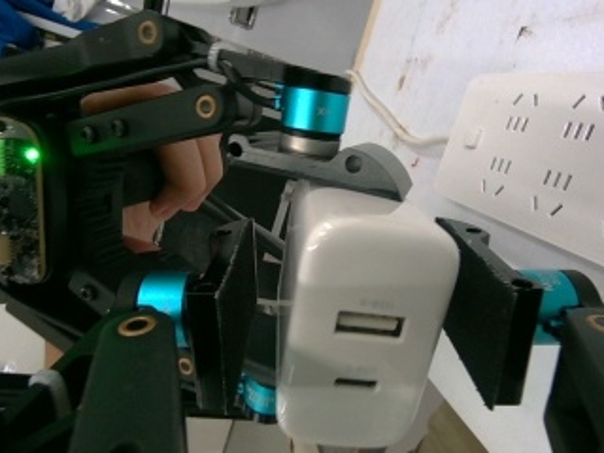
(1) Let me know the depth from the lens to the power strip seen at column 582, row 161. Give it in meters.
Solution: 0.194 m or so.
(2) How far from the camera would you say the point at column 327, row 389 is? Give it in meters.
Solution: I'd say 0.064 m.
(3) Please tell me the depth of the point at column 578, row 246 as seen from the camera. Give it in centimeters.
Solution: Somewhere near 18.8 cm.
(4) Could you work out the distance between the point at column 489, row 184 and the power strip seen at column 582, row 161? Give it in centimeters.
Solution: Around 5.8 cm.
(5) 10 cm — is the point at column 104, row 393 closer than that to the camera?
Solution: Yes.
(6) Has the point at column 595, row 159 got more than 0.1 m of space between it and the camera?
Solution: Yes.
